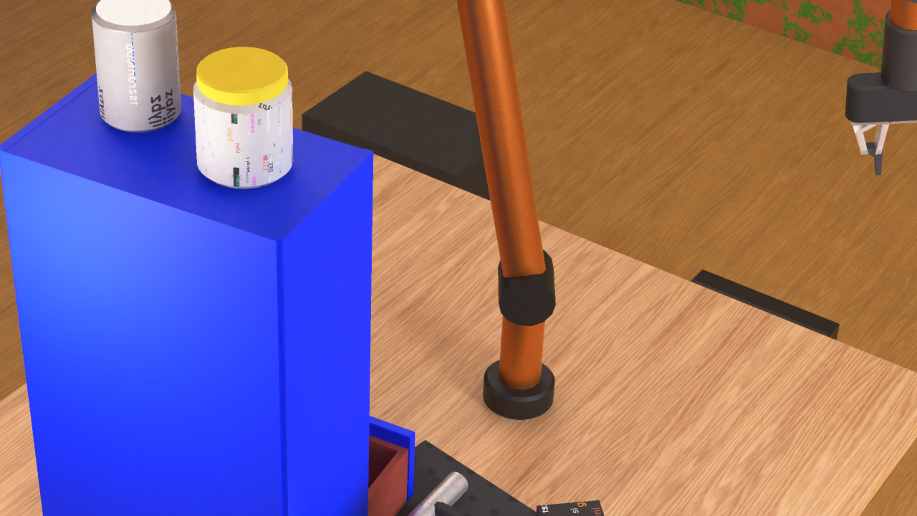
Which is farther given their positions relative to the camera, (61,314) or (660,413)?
(660,413)

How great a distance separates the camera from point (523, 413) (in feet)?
7.326

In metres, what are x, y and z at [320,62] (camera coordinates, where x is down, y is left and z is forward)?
(-0.499, 0.353, 4.806)

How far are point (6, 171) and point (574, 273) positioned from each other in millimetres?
987

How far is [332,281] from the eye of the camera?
169.5 centimetres

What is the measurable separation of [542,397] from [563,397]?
0.188ft

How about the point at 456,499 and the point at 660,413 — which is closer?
the point at 456,499

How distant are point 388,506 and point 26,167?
607mm

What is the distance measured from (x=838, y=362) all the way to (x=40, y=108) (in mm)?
2718

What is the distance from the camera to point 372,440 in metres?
2.069

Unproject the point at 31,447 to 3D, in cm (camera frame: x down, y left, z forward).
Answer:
(21.9, 49.4, 217.0)

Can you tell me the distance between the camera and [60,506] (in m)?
1.910

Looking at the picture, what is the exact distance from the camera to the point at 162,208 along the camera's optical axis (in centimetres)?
161.7

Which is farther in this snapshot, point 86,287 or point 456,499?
point 456,499

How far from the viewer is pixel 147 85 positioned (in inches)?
65.93

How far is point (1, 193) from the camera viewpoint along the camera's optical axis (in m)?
4.267

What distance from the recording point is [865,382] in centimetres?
232.8

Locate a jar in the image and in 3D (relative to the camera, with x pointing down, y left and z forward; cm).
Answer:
(243,117), at (-11.8, 18.2, 158.9)
